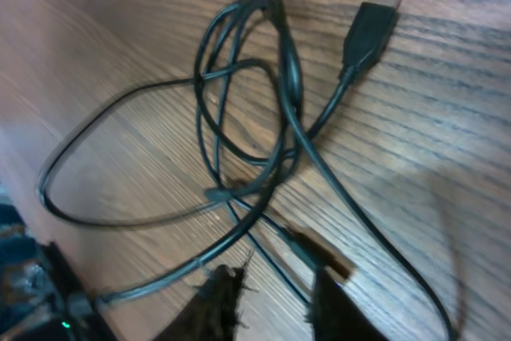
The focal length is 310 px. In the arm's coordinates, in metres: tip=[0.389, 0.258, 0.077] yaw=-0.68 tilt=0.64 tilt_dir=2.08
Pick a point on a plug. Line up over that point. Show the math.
Plug: at (374, 22)
Spot straight below the gripper: (368, 209)
Error right in the picture ≈ 0.000 m
Error up in the picture ≈ 0.090 m
Picture right, in the arm's axes = (cos(yaw), sin(yaw)) = (cos(-0.68), sin(-0.68)) = (0.778, -0.629)
Picture up, in the arm's axes = (-sin(yaw), cos(yaw)) = (0.629, 0.778)
Move = error right * picture right + error up * picture up = 0.000 * (0.778, -0.629) + 0.090 * (0.629, 0.778) = (0.057, 0.070) m
Goal = tip + move = (0.389, 0.258) + (0.057, 0.070) = (0.446, 0.328) m
Length of the move = sqrt(0.057^2 + 0.070^2) = 0.090 m
Lined up before moving (within 0.02 m)? 0.090 >= 0.02, so no
